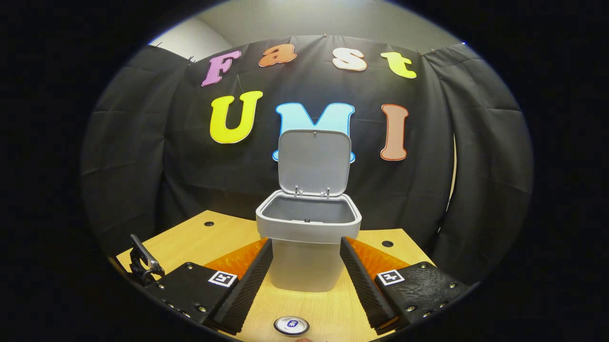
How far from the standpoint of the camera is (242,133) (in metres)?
0.621

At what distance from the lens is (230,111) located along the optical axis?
61.9cm

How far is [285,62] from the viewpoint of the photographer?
1.859 ft

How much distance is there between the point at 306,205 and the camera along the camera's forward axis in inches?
16.42

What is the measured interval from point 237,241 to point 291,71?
2.948ft

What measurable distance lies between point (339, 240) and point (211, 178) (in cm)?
74.2

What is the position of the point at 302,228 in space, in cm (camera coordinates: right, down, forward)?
(-0.5, 9.3, 22.4)

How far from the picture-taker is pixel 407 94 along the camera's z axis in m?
0.526

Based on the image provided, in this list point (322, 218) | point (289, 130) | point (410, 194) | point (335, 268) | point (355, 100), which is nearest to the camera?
point (335, 268)

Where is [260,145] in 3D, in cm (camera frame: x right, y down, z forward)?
(-20.3, -15.6, 64.0)

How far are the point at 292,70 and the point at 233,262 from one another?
82.2 centimetres

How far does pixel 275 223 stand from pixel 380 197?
0.589 m

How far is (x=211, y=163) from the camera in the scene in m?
0.675

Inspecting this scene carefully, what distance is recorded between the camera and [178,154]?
66.7 centimetres

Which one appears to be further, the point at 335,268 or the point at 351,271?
the point at 335,268

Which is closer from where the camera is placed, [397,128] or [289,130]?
[289,130]

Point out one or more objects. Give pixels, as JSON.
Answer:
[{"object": "plain light-coloured room wall", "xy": [304, 19]}, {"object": "paler corner panel", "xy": [182, 40]}]

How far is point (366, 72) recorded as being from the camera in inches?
21.06
